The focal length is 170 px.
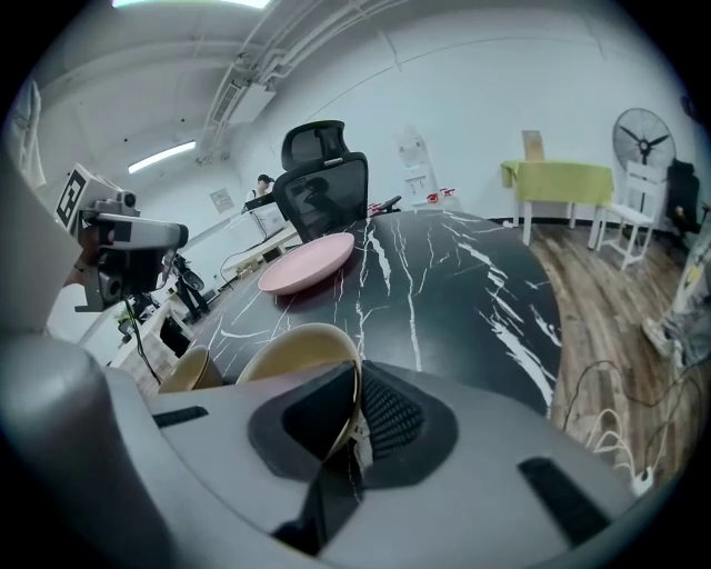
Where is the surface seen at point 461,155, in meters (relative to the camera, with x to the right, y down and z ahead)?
(1.138, -1.388, 1.397)

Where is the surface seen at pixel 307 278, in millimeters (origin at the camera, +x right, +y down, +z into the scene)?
(-84, -6, 276)

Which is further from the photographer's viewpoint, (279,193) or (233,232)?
(233,232)

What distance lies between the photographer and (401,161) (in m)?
1.736

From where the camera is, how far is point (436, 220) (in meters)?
0.383

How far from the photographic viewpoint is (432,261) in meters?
0.245

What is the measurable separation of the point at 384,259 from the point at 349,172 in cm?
62.8

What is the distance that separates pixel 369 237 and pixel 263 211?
1136 mm

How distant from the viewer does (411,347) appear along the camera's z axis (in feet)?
0.476

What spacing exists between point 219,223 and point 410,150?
176.91 inches

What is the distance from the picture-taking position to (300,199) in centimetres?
62.1

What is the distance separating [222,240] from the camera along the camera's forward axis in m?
3.543

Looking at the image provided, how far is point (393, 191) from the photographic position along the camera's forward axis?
2006mm

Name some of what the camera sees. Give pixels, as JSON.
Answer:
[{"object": "small bowl", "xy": [186, 372]}]

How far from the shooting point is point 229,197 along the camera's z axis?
3.513 meters

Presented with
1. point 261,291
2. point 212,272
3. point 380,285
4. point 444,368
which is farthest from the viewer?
point 212,272

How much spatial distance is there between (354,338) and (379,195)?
7.642 ft

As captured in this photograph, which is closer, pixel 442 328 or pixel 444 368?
pixel 444 368
